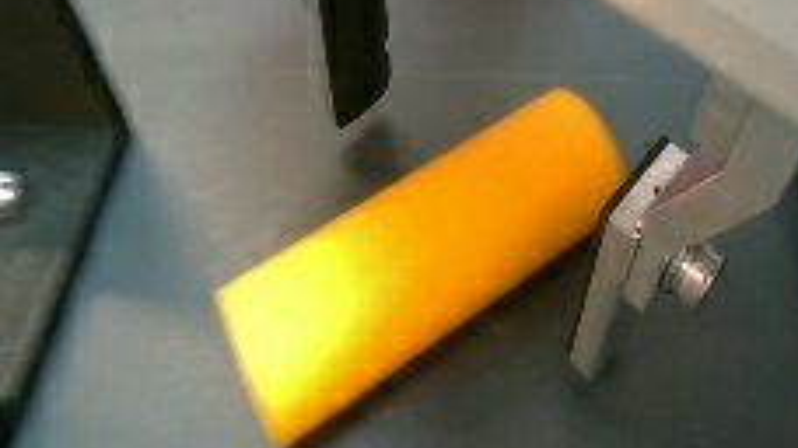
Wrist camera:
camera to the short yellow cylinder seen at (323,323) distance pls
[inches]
About 4.7 inches

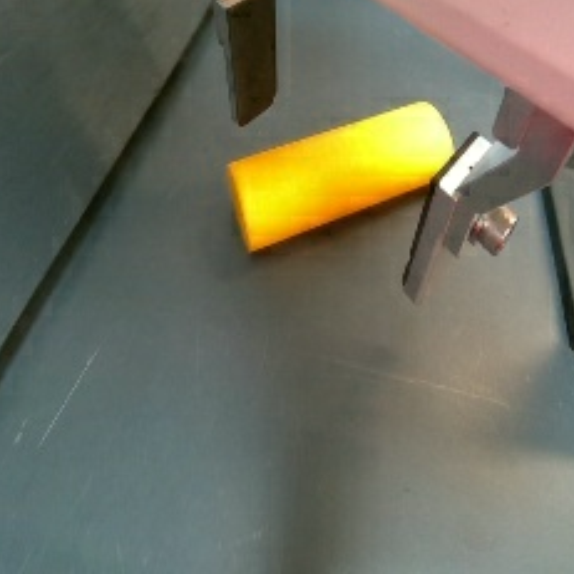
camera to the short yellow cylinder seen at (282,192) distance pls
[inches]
About 6.3 inches

